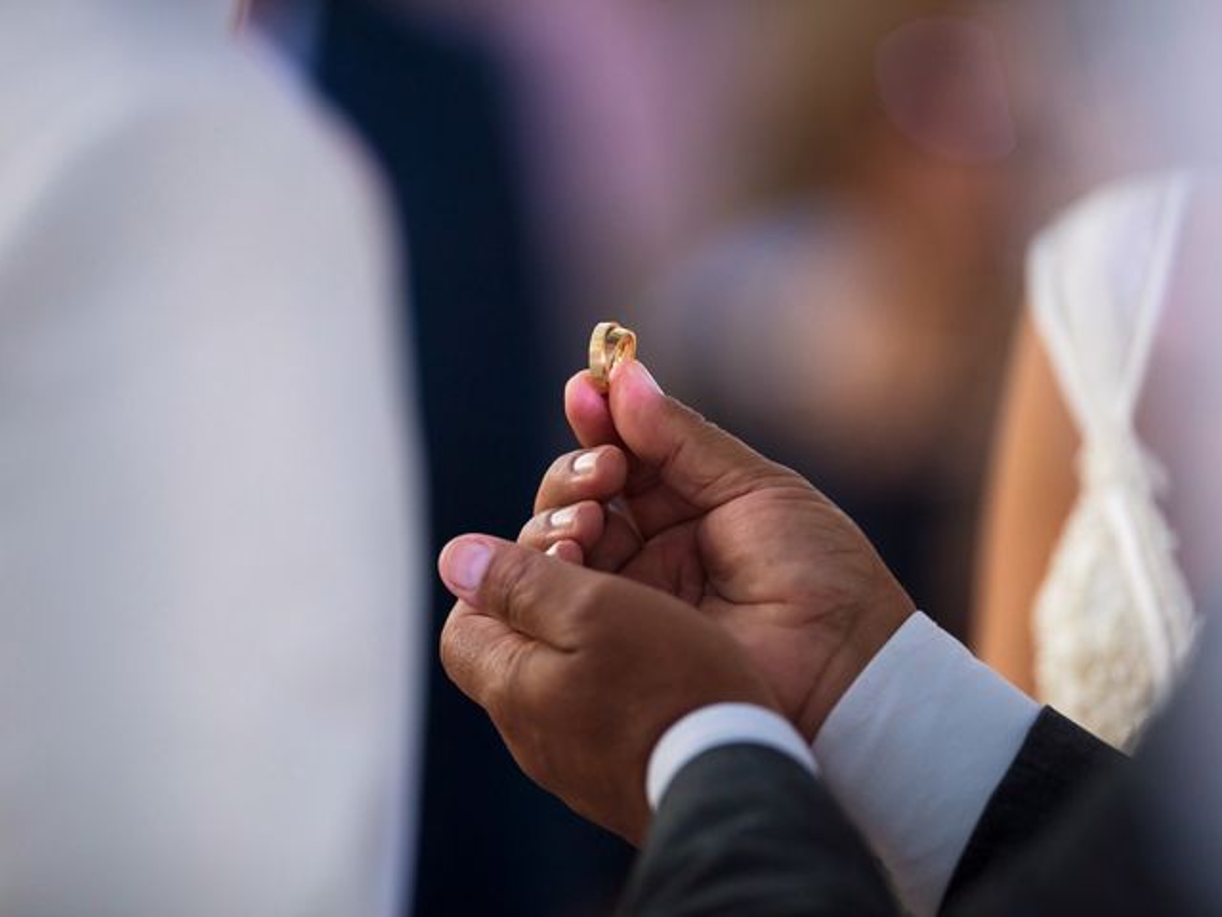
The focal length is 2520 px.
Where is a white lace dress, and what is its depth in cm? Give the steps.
Pixel: (1121, 480)
Endpoints: (1110, 188), (1116, 744)
Apparent size = sqrt((1116 - 1110)^2 + (744 - 188)^2) = 556 px
Real size: about 30.6 cm
Distance = focal length * real size / apparent size = 2520 * 30.6 / 556 = 138.7 cm
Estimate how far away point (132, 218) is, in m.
1.051
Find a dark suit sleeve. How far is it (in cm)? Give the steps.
Pixel: (1033, 795)
Endpoints: (944, 904), (1087, 732)
Apparent size = sqrt((1087 - 944)^2 + (904 - 732)^2) = 224 px
Real size: about 9.0 cm
Distance = focal length * real size / apparent size = 2520 * 9.0 / 224 = 101.2 cm
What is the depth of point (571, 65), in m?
1.855
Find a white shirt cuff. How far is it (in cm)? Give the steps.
Pixel: (720, 736)
Endpoints: (650, 757), (789, 725)
Apparent size = sqrt((789 - 650)^2 + (757 - 725)^2) = 143 px
Real size: about 5.0 cm
Distance = focal length * real size / apparent size = 2520 * 5.0 / 143 = 88.1 cm
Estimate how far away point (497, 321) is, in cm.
159.2
